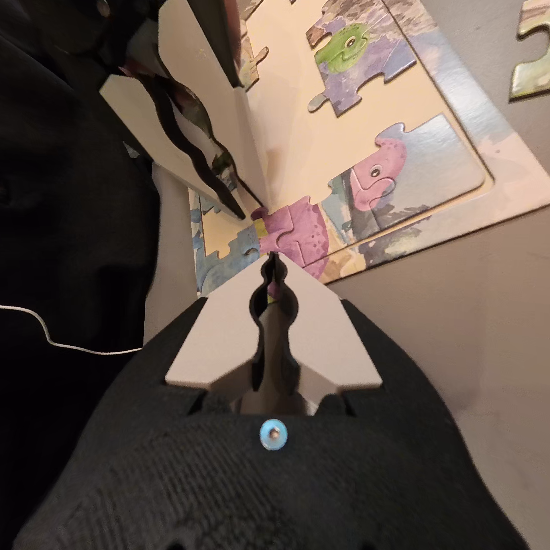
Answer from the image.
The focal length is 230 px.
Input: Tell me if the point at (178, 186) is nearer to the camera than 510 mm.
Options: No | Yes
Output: Yes
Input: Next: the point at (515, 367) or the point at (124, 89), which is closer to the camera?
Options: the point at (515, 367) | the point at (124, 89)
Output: the point at (515, 367)
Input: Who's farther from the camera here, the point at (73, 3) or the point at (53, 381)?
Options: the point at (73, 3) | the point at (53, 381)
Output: the point at (53, 381)
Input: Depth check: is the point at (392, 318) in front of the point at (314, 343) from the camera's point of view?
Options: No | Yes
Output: No
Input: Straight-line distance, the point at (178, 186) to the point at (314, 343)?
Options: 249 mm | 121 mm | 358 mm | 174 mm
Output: 249 mm
